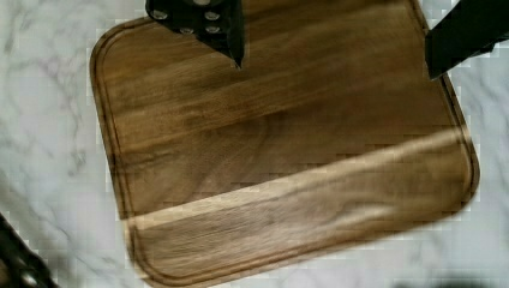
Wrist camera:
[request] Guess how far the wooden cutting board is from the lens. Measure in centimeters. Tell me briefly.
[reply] Depth: 41.5 cm.
